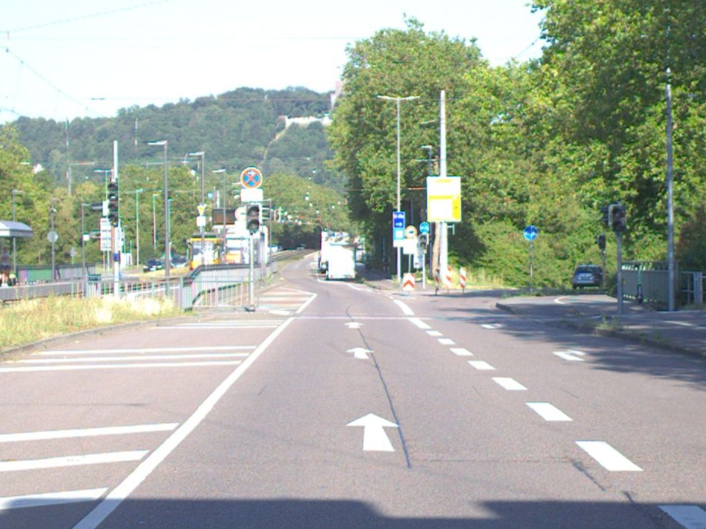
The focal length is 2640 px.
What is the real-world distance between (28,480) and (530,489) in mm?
3399

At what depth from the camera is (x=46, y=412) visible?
84.2ft

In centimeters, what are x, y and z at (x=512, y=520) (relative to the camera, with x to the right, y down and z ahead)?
(95, 151, 1562)

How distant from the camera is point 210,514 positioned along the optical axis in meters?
15.7

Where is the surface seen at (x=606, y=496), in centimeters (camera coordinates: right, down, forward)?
(167, 152, 1740)

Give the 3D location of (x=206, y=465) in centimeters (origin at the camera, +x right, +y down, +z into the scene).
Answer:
(-109, 148, 1963)

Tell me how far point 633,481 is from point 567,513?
2751mm

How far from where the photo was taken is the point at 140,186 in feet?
231

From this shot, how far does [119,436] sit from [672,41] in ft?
110

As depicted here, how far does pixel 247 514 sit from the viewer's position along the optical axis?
15751mm

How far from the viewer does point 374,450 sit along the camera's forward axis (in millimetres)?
21469

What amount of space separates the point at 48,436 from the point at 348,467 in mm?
3444

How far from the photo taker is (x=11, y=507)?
15871mm

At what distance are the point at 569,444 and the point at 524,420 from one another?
143 inches

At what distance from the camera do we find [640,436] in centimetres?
2345

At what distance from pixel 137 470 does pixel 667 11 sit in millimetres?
30321

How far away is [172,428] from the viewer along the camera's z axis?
23.5 m

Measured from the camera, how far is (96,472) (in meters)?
18.8
